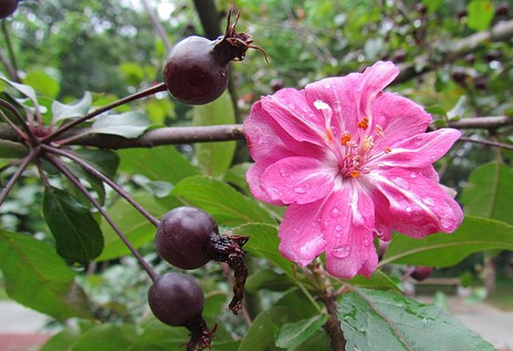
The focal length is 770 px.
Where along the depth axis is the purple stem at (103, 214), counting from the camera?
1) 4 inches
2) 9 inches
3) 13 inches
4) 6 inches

4)

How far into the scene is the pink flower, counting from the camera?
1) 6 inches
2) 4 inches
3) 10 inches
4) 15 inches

1)

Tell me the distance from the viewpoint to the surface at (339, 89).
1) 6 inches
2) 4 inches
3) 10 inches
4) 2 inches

1)

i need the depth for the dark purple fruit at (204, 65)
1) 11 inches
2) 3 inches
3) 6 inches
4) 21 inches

3)

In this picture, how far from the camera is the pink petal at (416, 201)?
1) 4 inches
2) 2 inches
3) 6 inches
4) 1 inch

3)

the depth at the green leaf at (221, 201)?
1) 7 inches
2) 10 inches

1)

